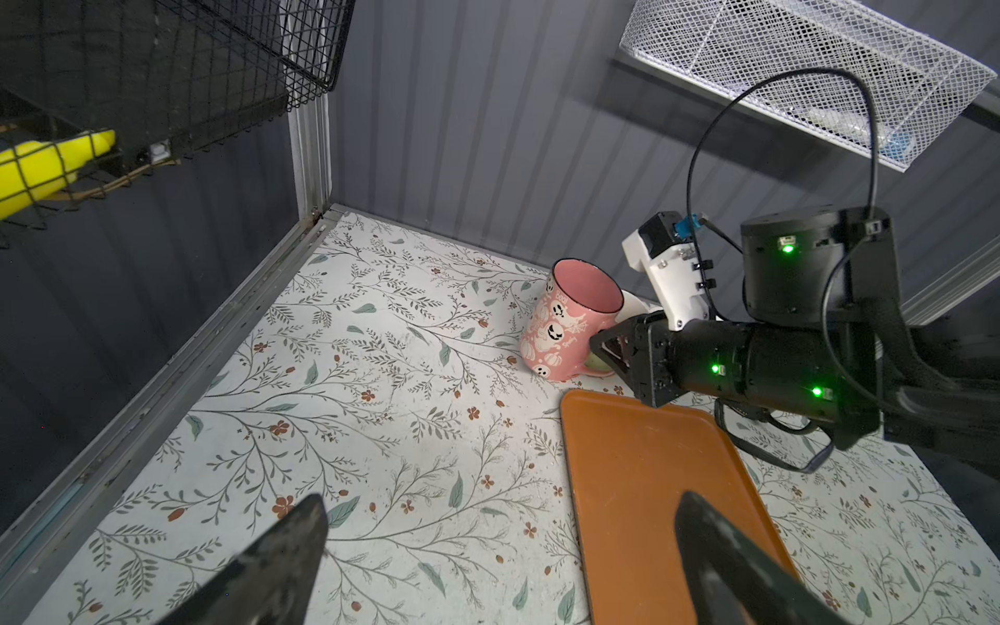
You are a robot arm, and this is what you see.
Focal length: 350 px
The pink mug near [563, 324] is the target; the vertical direction the orange tray near [638, 475] needs to travel in the image is up.
The correct sideways move for the gripper to line up with the pink mug near [563, 324] is to the right.
Keeping the gripper fixed, to line up with it the orange tray near [638, 475] would have to be pushed in this view to the left.
